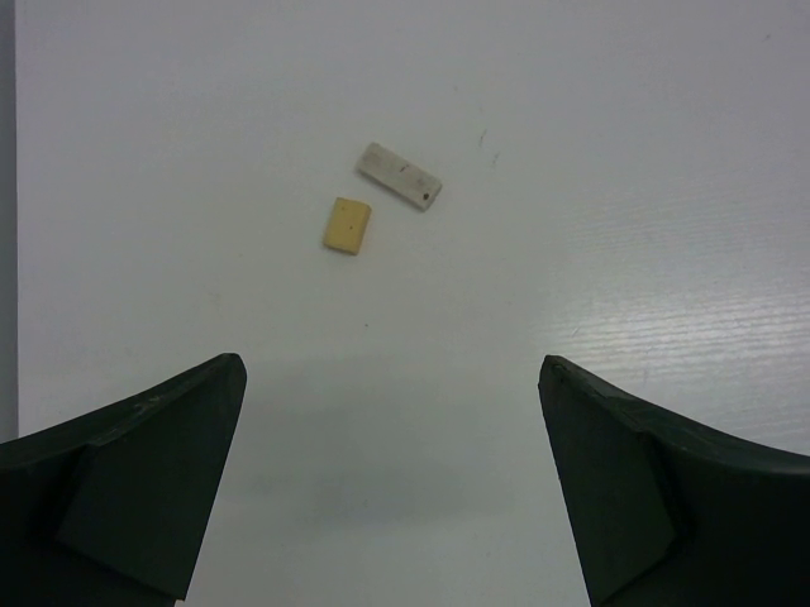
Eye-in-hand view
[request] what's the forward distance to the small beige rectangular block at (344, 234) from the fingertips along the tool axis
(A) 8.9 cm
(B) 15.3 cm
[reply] B
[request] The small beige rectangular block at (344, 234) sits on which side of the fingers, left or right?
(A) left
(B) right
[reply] A
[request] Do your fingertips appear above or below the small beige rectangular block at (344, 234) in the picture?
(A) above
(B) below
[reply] B
